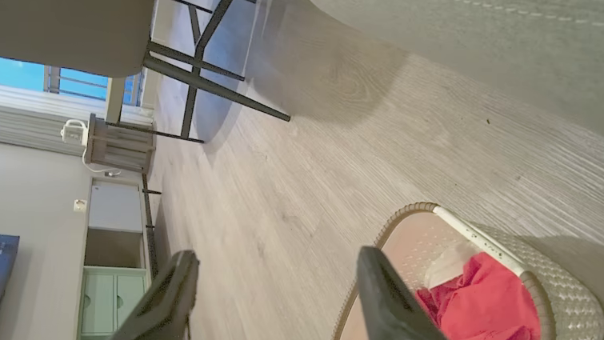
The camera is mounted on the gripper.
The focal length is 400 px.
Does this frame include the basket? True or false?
true
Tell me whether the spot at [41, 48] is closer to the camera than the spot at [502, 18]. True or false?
false
